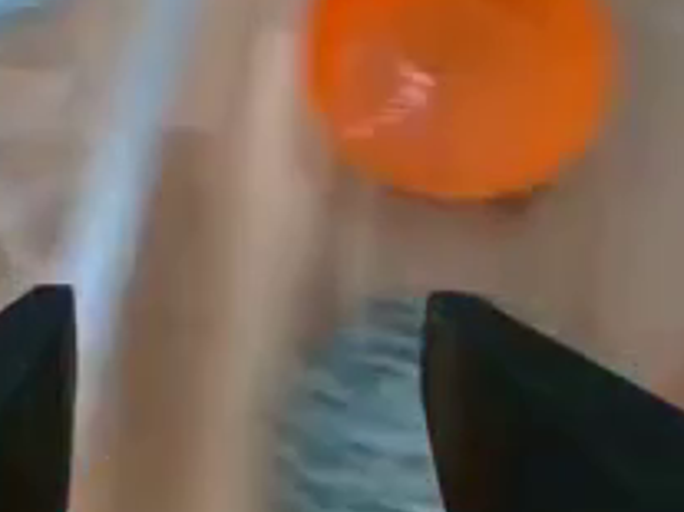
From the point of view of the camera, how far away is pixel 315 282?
0.45m

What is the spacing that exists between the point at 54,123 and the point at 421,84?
0.16 meters

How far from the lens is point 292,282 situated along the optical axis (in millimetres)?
452

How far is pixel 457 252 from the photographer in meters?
0.46

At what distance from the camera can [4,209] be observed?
0.45 m

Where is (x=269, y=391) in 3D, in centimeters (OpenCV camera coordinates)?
(-3.2, 5.5, 44.4)

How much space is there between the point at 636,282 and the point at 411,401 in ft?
0.35

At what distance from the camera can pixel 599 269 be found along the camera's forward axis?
0.46m

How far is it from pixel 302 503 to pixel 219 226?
0.398ft

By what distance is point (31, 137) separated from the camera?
45.3 centimetres

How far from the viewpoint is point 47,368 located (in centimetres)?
8.5

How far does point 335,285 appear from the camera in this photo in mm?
453

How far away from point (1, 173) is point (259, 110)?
116 millimetres

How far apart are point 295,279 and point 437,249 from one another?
6.0 cm

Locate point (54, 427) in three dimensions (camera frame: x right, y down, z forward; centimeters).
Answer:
(-2.4, 1.4, 8.9)

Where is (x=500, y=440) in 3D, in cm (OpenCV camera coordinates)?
(1.2, 1.5, 9.2)

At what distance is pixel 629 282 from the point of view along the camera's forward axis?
0.46 metres
